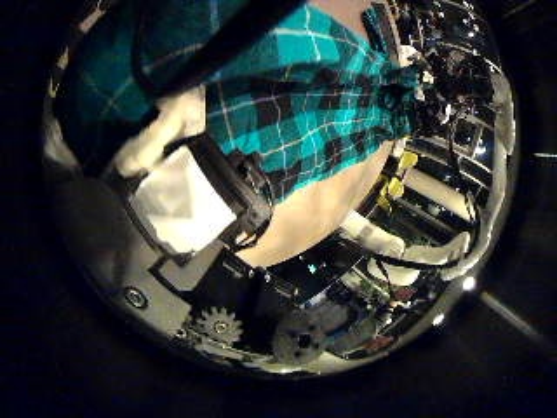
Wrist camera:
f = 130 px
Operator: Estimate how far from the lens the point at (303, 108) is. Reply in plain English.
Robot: In this image, the depth of the point at (303, 108) is roughly 141 millimeters.
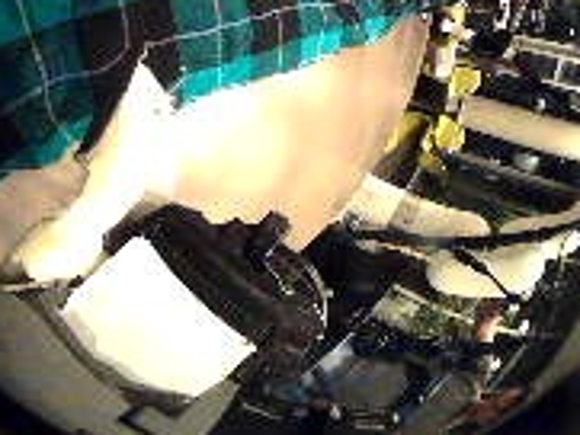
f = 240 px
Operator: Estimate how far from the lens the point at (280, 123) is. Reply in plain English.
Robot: In this image, the depth of the point at (280, 123) is roughly 199 millimeters.
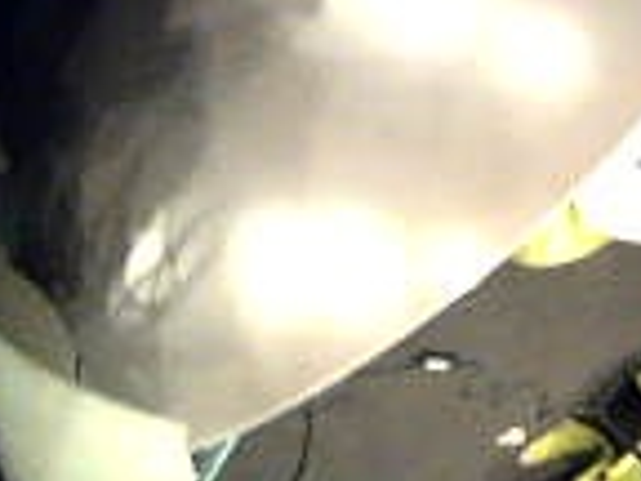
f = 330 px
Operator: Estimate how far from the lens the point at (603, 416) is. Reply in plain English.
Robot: In this image, the depth of the point at (603, 416) is roughly 1767 millimeters.
